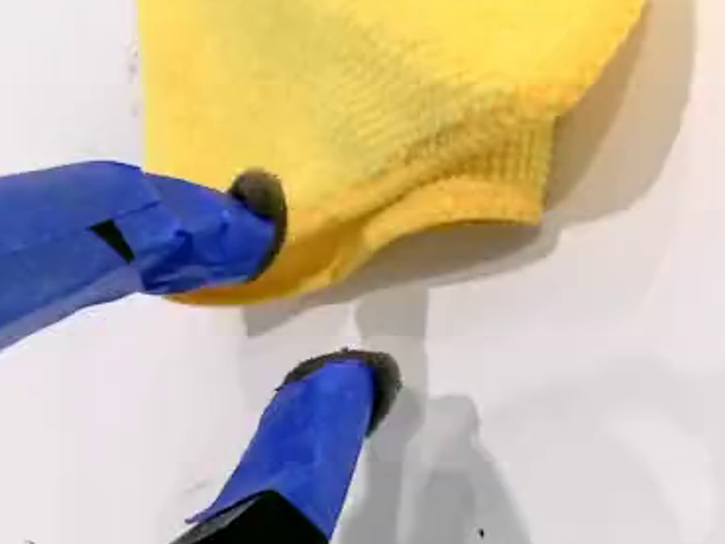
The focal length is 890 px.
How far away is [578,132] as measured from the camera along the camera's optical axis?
0.144 meters

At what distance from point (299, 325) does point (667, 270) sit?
0.269ft

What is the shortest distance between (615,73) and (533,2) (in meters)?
0.021

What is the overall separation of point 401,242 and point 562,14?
0.192ft

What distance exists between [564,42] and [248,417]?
0.373 ft

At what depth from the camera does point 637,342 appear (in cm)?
13.7

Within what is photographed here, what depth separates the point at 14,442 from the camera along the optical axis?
0.260 meters

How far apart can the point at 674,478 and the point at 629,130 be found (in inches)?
2.14

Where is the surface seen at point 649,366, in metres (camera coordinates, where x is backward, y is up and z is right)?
(-0.135, -0.015, 0.044)

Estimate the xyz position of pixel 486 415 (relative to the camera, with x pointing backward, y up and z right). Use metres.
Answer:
(-0.157, -0.026, 0.022)

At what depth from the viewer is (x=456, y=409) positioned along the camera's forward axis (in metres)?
0.162

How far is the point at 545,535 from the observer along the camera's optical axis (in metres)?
0.148

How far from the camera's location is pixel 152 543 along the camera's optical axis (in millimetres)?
220

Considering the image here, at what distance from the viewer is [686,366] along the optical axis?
13.0 cm

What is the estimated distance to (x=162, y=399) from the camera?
219 millimetres

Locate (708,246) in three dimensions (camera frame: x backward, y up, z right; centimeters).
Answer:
(-12.8, 0.4, 5.1)

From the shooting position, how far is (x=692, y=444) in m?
0.129

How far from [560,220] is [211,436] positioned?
10.2 cm
